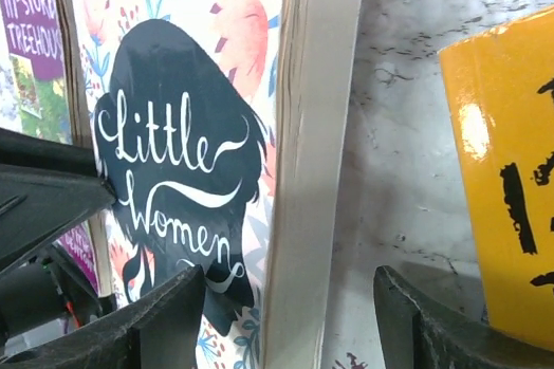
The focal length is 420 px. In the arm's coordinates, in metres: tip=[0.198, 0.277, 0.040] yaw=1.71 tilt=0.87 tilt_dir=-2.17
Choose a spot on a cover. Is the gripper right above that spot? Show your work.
Cover: at (178, 40)
Spot straight below the gripper: (288, 277)
Error right in the image ≈ -0.022 m
Error up in the image ≈ 0.079 m
Image right, in the arm's axes = (cos(yaw), sin(yaw)) = (cos(1.71), sin(1.71)) = (-0.139, 0.990)
Image up, in the arm's axes = (-sin(yaw), cos(yaw)) = (-0.990, -0.139)
Move = error right × image right + error up × image up = -0.022 × (-0.139, 0.990) + 0.079 × (-0.990, -0.139) = (-0.075, -0.033) m
New position = tip + move = (0.198, 0.277) + (-0.075, -0.033) = (0.123, 0.244) m
Length of the move = √((-0.075)² + (-0.033)²) = 0.082 m
Lined up (within 0.02 m)? 0.082 ≥ 0.02, so no
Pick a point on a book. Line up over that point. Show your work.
Book: at (541, 87)
Spot straight below the gripper: (288, 277)
Error right in the image ≈ 0.077 m
Error up in the image ≈ 0.065 m
Image right, in the arm's axes = (cos(yaw), sin(yaw)) = (cos(1.71), sin(1.71)) = (-0.139, 0.990)
Image up, in the arm's axes = (-sin(yaw), cos(yaw)) = (-0.990, -0.139)
Move = error right × image right + error up × image up = 0.077 × (-0.139, 0.990) + 0.065 × (-0.990, -0.139) = (-0.075, 0.067) m
New position = tip + move = (0.198, 0.277) + (-0.075, 0.067) = (0.123, 0.344) m
Length of the move = √((-0.075)² + 0.067²) = 0.101 m
Lined up before the move (within 0.02 m)? 0.101 ≥ 0.02, so no
